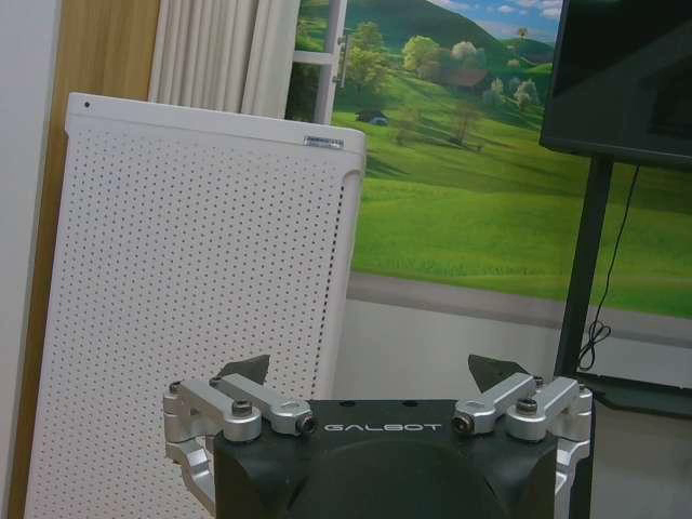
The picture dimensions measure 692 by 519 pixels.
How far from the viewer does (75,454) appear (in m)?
0.825

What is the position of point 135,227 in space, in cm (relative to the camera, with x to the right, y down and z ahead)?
(-39.4, -7.0, 79.5)

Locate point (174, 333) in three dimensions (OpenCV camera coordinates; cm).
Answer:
(-32.3, 12.9, 80.0)

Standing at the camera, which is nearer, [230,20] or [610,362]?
[230,20]

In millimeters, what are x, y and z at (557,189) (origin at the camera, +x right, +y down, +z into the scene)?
(623, -222, 1243)

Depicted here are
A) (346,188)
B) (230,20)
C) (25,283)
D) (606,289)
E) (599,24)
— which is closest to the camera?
(346,188)

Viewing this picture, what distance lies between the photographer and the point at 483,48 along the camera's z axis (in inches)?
48.77

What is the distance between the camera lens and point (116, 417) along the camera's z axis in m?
0.815

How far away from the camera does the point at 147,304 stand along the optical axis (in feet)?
2.631

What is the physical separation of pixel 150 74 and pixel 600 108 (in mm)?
1138

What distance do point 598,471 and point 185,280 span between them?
131.4 centimetres

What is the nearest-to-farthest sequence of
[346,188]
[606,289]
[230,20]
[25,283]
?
[346,188], [25,283], [230,20], [606,289]

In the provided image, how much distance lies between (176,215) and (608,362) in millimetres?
1254

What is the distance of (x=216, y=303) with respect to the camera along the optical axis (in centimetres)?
79.2

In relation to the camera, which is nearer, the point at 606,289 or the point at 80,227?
the point at 80,227

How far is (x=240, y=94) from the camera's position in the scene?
1160 millimetres

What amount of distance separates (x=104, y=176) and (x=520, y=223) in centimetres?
107.6

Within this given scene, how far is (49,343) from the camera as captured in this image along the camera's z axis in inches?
32.32

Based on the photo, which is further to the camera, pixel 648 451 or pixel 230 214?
pixel 648 451

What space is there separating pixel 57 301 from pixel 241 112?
652 mm

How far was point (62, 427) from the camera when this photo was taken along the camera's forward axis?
0.825 m

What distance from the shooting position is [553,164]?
4.070 ft

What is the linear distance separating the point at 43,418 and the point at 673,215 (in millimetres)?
1658
